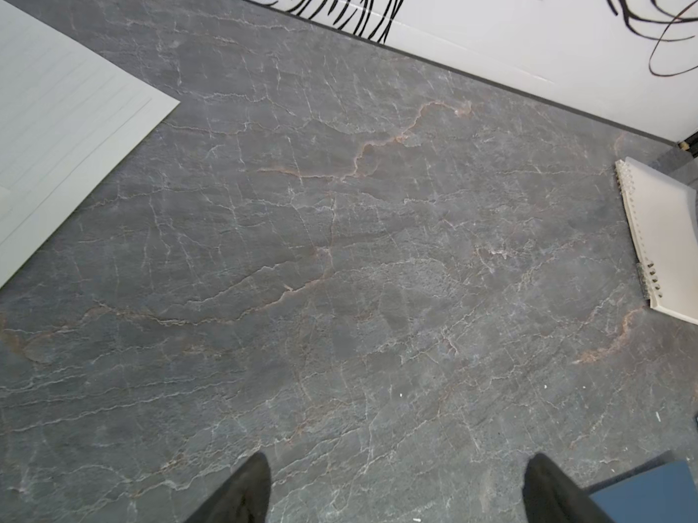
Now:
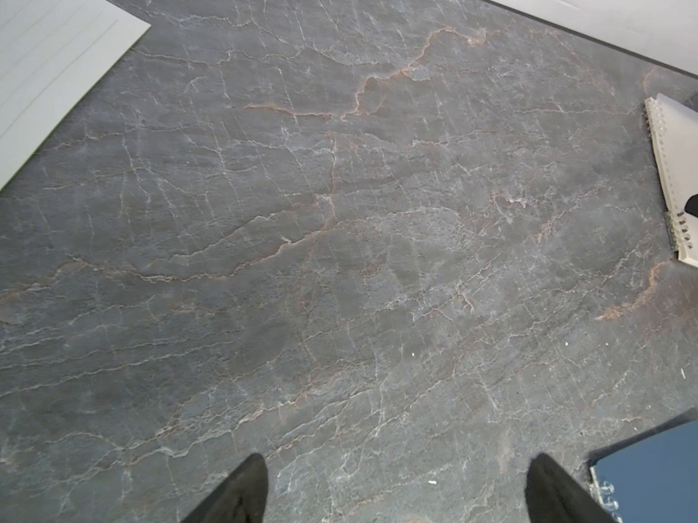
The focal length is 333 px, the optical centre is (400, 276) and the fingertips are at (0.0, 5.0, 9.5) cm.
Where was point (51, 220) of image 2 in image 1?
[83, 269]
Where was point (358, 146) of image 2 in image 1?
[355, 204]
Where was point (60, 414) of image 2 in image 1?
[77, 447]
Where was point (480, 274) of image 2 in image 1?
[464, 319]
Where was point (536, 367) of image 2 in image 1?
[516, 408]
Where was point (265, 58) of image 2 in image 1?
[277, 128]
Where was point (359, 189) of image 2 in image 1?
[355, 242]
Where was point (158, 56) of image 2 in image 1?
[184, 128]
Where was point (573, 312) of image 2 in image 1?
[551, 356]
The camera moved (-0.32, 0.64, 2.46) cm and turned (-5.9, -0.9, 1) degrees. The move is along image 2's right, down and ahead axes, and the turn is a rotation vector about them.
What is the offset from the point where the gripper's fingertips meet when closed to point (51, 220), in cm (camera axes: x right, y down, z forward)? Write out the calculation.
Same point in image 1: (83, 269)
Lens distortion: small
With the camera's turn undone = (83, 269) rotated by (5.9, 0.9, -1) degrees = (90, 240)
Disparity in x = 90 - 51 = 39 px
Pixels from centre = 90 - 400 = -310 px
Depth = (focal length · move right - pixels from centre · move ahead) / disparity = (333 · (-0.32) - (-310) · 2.46) / 39 = (-106.56 - (-762.6)) / 39 = 656.04 / 39 = 16.8 cm
Right of the camera ≈ -17.7 cm
Down from the camera ≈ -2.7 cm
Offset = (right, down, depth) - fingertips = (-17.7, -2.7, 16.8) - (0.0, 5.0, 9.5) = (-17.7, -7.7, 7.3) cm
Would the fingertips close on that exact spot? no
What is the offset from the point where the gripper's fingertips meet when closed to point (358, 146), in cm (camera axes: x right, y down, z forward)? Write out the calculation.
Same point in image 1: (355, 204)
Lens distortion: small, but non-square pixels can throw off triangulation
Estimated depth ≈ 24.7 cm
Right of the camera ≈ -3.1 cm
Down from the camera ≈ -9.0 cm
Offset = (right, down, depth) - fingertips = (-3.1, -9.0, 24.7) - (0.0, 5.0, 9.5) = (-3.1, -14.0, 15.2) cm
Would the fingertips close on that exact spot? no
